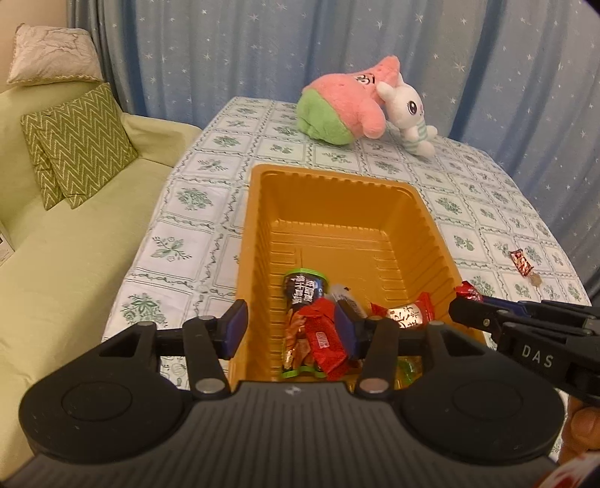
From the viewpoint of this photo, the surface at (102, 56) is 80 centimeters away.
The Euclidean distance from the surface at (331, 343) to the surface at (102, 56) measures 134 centimeters.
The distance of the surface at (356, 225) from the surface at (168, 206) is about 25 centimeters.
Along the camera's viewing axis, the surface at (446, 270) is 25 centimeters out.
